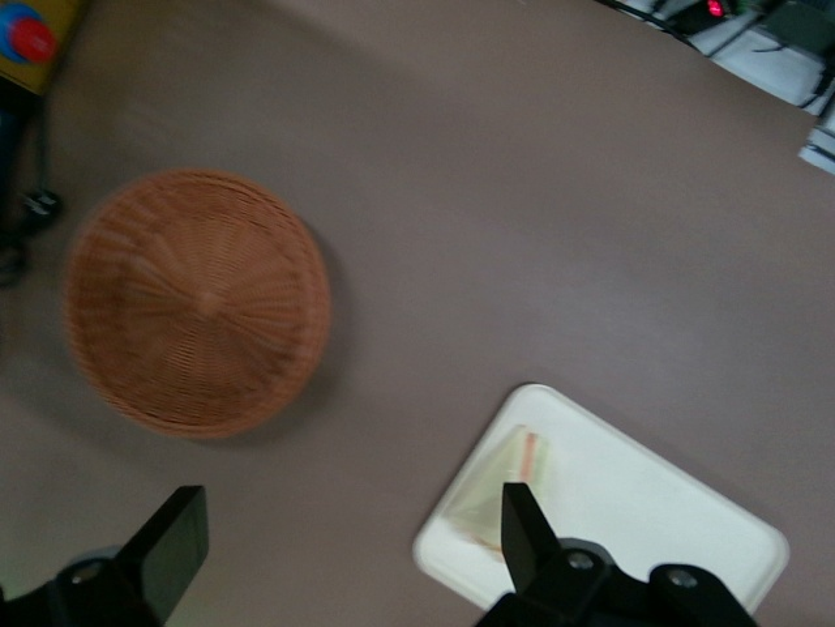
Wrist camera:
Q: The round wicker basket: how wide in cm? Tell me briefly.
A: The round wicker basket: about 29.3 centimetres.
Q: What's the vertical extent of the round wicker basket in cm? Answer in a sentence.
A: It stands 5.6 centimetres high.
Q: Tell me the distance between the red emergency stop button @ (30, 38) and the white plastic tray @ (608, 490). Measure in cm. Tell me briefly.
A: Somewhere around 80.5 centimetres.
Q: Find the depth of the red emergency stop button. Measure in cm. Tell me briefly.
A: Looks like 52.9 centimetres.
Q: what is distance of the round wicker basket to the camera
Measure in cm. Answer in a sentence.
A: The depth is 59.2 centimetres.
